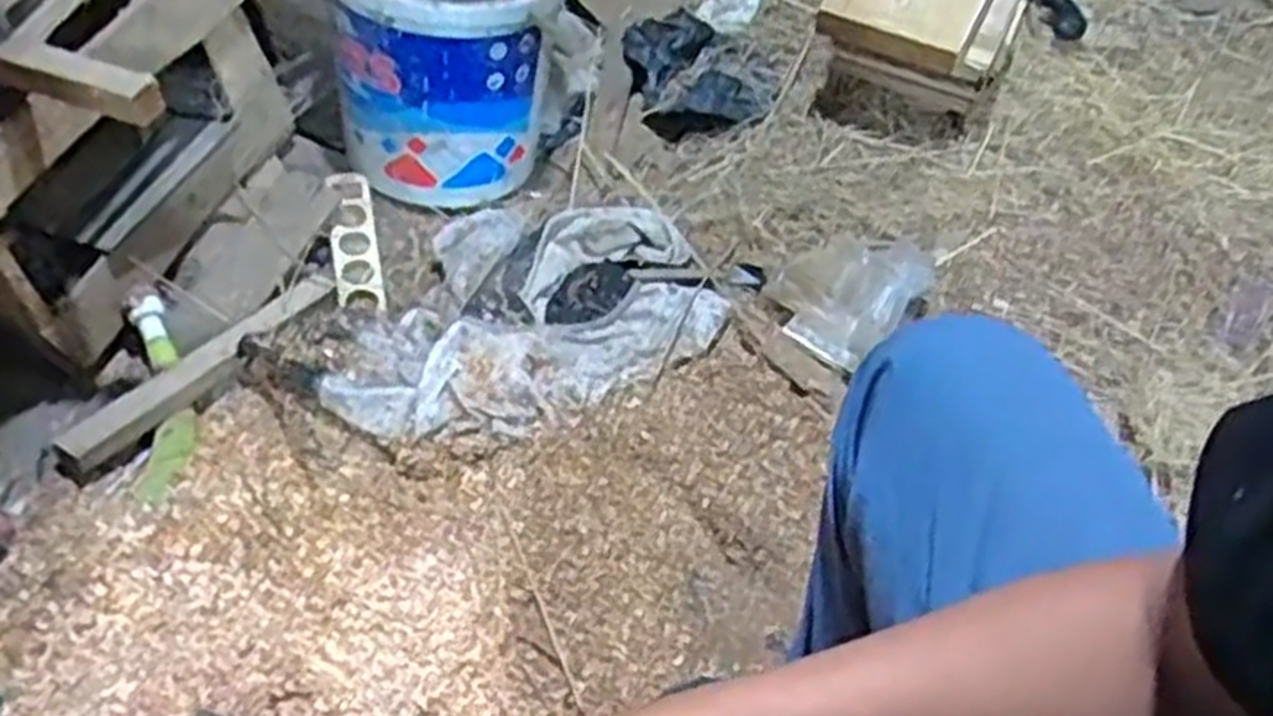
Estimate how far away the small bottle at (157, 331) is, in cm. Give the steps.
Edge pixels: (141, 294), (164, 370)
Physical size ≈ 8.8 cm
Size in pixels = √((164 - 141)² + (370 - 294)²) = 79 px
Focal length ≈ 1030 px
Depth = focal length · physical size / size in pixels = 1030 · 8.8 / 79 = 114.7 cm
